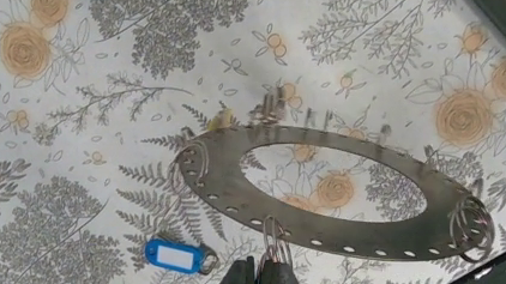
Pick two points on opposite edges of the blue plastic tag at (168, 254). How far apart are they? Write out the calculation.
Real size ≈ 5.1 cm
Opposite edges: (144, 250), (204, 262)
Apparent size = √((204 − 144)² + (262 − 250)²) = 61 px
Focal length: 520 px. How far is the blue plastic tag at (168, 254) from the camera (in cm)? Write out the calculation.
Depth = focal length × real size ÷ apparent size = 520 × 5.1 ÷ 61 = 43.5 cm
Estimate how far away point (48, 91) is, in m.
0.390
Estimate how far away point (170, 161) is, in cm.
39.8
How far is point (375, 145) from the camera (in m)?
0.379
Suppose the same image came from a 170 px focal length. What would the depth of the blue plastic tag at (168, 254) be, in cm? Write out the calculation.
Depth = focal length × real size ÷ apparent size = 170 × 5.1 ÷ 61 = 14.2 cm
